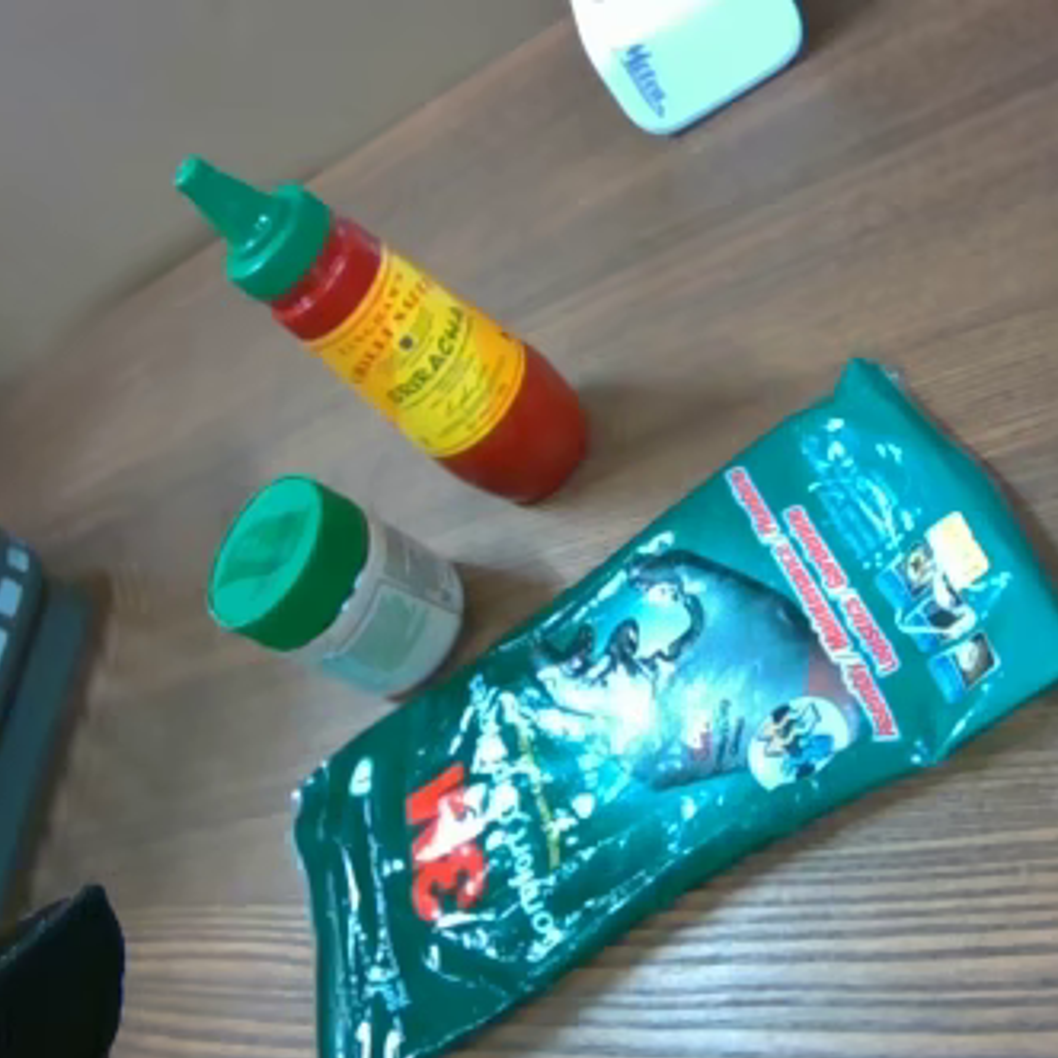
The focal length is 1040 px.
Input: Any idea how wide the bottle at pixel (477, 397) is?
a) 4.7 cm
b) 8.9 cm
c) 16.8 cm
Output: a
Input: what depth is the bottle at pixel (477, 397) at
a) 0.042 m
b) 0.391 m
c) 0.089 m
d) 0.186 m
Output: b
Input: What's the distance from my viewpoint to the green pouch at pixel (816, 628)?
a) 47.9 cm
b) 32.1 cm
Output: b
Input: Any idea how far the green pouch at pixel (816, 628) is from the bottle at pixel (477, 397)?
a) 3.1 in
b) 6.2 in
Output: b
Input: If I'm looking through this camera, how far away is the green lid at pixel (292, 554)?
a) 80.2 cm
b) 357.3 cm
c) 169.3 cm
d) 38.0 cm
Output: d
